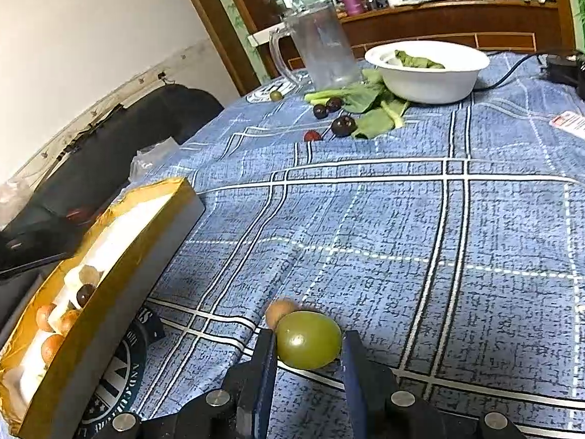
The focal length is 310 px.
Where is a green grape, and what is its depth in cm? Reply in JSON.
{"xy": [309, 339], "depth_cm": 11.4}
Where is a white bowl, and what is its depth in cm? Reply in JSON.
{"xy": [426, 79], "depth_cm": 27.0}
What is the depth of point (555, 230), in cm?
14.5
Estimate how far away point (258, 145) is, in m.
0.39
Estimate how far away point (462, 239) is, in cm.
17.4
